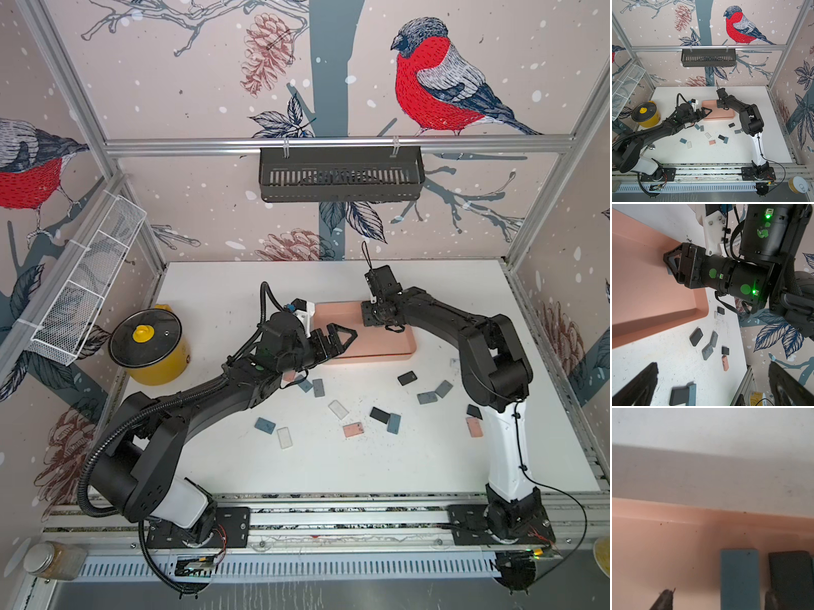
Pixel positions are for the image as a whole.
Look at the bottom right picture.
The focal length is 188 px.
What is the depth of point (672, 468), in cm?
13.6
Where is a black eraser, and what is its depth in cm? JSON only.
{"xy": [790, 579], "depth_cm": 11.7}
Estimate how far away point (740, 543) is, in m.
0.128
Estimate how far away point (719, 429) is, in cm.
14.1
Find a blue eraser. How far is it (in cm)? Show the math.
Position in the image: (739, 590)
Opposite edges: (720, 590), (759, 589)
Size in pixels = sqrt((759 - 720)^2 + (590 - 589)^2) = 39 px
Real size ≈ 2.4 cm
Depth = focal length * real size / size in pixels = 188 * 2.4 / 39 = 11.6 cm
